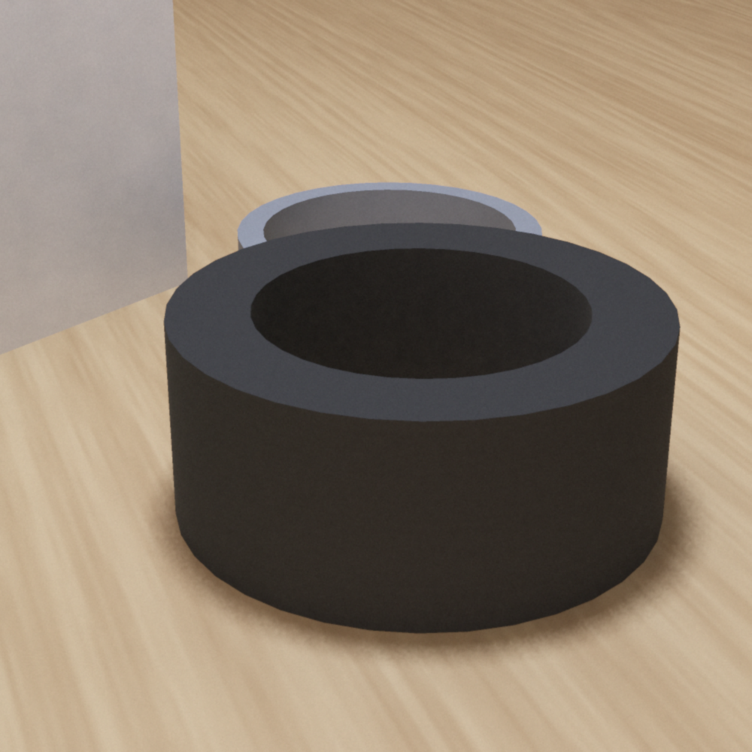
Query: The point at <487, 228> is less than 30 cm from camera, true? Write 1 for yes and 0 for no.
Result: 0
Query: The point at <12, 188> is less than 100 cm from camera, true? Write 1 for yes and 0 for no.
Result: 1
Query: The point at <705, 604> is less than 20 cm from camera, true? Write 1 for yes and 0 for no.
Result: 0
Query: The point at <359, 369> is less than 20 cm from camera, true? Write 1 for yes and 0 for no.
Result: 0
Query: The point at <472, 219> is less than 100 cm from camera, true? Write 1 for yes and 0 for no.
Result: 1
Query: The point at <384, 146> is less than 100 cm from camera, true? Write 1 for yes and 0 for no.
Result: 1
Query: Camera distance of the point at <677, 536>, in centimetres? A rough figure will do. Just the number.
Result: 34
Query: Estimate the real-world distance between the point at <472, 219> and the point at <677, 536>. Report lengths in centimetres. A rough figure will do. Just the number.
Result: 17
